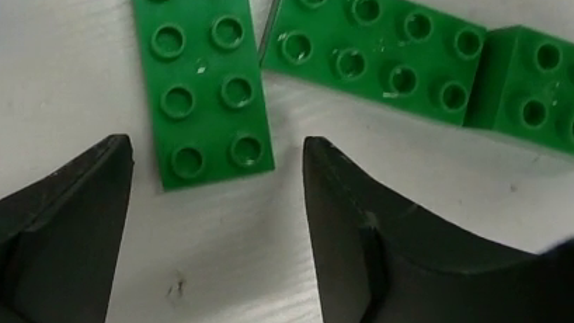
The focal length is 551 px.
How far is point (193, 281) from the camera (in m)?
0.16
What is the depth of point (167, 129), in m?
0.15
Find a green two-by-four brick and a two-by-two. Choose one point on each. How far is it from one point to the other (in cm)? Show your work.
Green two-by-four brick: at (201, 70), depth ≈ 14.8 cm
Two-by-two: at (552, 93), depth ≈ 15.4 cm
Gap across the image ≈ 9.9 cm
Depth gap = 15.4 - 14.8 = 0.6 cm
Distance = √(gap across the image² + depth gap²) = √(9.9² + 0.6²) = 9.9 cm
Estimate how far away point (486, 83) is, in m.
0.16
